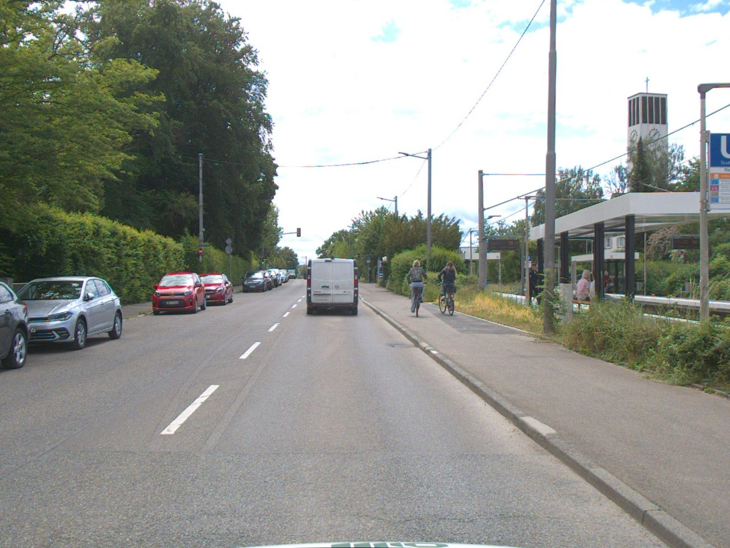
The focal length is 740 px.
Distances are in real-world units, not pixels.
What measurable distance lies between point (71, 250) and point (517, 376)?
1842cm

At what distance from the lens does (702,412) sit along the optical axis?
8.15 meters

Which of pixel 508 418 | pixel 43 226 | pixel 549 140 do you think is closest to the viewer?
pixel 508 418

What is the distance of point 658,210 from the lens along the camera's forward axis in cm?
1508

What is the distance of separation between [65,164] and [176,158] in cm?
4435

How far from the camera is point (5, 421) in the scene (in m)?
7.72

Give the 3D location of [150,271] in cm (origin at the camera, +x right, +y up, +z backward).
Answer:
(-1050, 13, -3587)

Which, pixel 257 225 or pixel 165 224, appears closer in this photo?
pixel 165 224

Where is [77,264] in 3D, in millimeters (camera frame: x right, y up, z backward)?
(-10291, 340, -26167)

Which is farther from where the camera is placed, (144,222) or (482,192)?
(144,222)

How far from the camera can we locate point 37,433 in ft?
23.5

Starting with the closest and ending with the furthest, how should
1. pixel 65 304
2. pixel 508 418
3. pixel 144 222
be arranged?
pixel 508 418 → pixel 65 304 → pixel 144 222

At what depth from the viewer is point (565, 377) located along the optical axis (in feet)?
35.0

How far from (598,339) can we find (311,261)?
13.1 metres

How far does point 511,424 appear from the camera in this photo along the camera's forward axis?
7762 millimetres

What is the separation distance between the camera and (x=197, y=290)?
2805cm

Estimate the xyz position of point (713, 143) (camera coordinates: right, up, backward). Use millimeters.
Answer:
(5702, 2036, -12160)

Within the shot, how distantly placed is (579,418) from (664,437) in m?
0.95

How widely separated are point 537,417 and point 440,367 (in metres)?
4.71

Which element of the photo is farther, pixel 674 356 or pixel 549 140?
pixel 549 140

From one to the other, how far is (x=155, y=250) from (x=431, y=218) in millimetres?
19188

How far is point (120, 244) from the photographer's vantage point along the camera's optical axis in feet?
100

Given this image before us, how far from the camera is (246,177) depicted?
221ft
